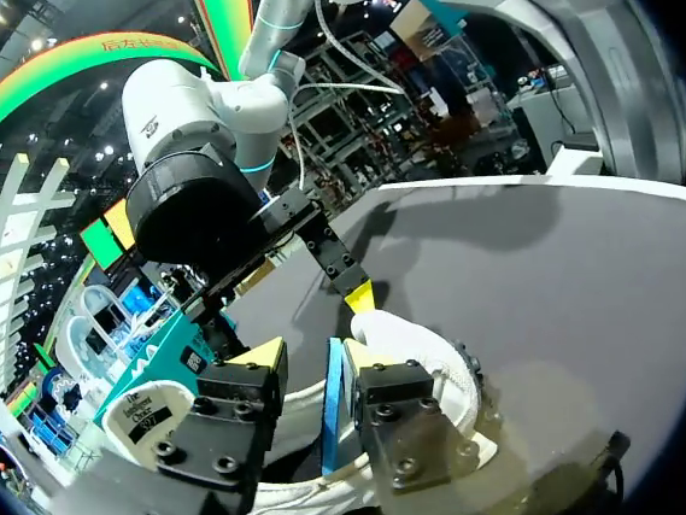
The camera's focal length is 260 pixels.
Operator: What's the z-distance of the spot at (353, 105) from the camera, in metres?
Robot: Maybe 2.154 m.
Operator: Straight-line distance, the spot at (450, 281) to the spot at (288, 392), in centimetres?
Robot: approx 24.1 cm
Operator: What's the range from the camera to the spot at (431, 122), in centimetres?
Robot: Somewhere near 242.9 cm.
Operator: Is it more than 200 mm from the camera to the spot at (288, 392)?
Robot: yes
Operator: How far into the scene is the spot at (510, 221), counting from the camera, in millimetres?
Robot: Estimated at 277 mm.
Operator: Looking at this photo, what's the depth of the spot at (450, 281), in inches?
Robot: About 10.9 in.
